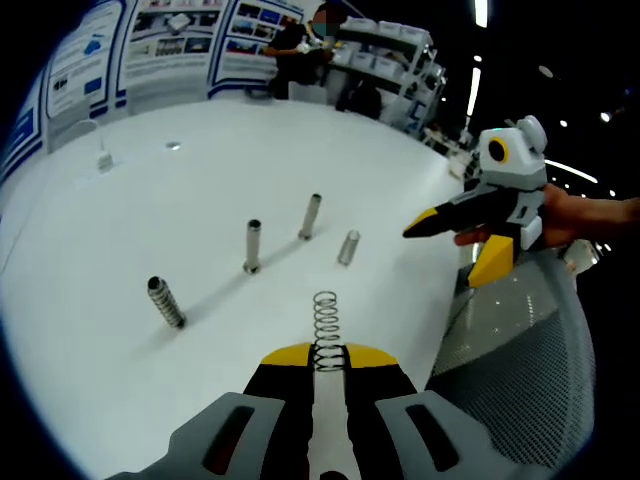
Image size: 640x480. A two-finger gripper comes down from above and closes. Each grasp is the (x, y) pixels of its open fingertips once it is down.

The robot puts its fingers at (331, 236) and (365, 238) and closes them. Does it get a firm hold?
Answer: Yes

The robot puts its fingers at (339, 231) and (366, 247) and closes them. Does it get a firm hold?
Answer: Yes

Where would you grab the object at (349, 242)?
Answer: [[333, 238], [366, 251]]

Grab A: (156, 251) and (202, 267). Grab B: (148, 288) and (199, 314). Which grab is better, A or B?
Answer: B

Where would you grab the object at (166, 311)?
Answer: [[144, 289], [197, 325]]

